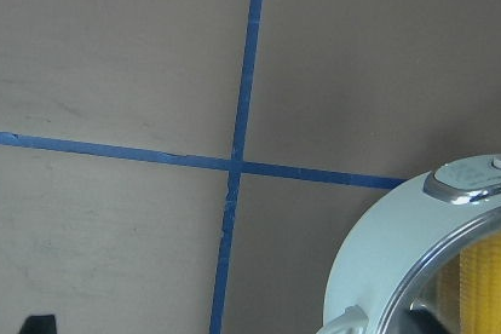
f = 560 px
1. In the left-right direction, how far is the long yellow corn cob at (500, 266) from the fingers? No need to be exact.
right 21 centimeters
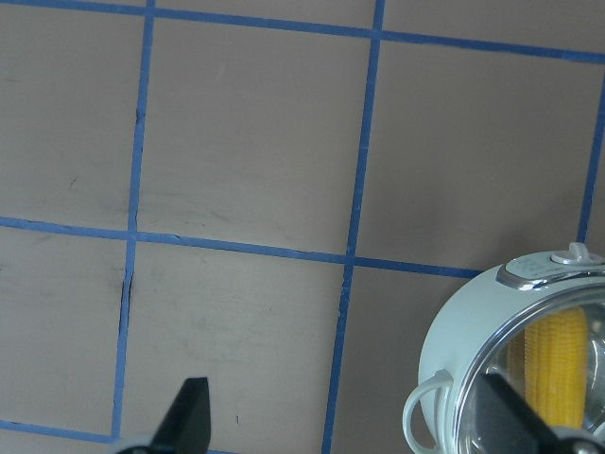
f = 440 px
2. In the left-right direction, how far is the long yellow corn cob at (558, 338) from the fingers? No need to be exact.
right 21 centimeters
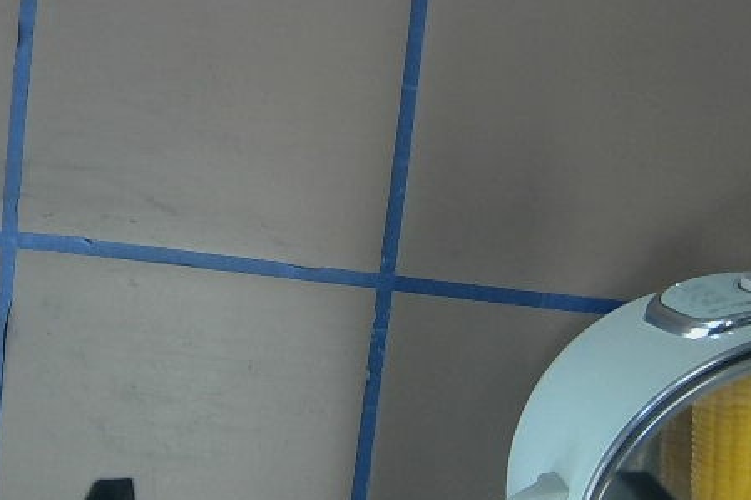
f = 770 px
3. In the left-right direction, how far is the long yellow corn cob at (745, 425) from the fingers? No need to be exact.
right 21 centimeters
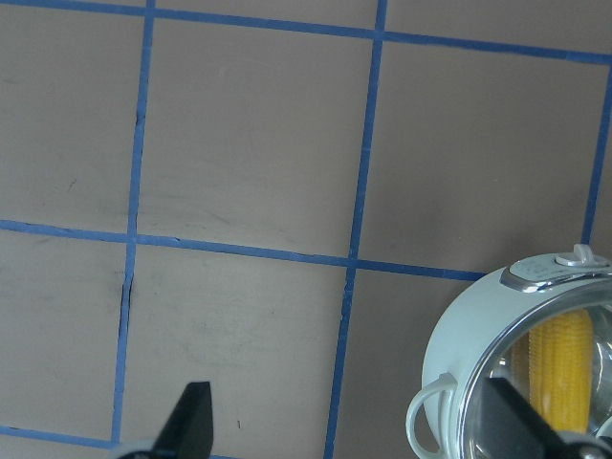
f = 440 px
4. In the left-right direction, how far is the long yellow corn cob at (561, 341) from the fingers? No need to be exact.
right 21 centimeters
